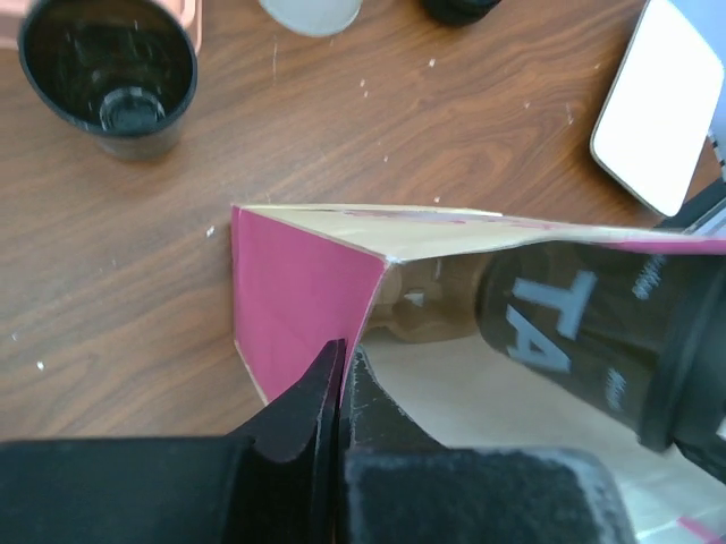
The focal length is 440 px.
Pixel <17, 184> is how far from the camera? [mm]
310 millimetres

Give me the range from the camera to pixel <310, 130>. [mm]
392 millimetres

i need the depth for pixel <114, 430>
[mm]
323 millimetres

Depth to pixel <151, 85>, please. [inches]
12.6 inches

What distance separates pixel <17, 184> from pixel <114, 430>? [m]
0.190 metres

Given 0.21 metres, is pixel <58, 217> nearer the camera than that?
no

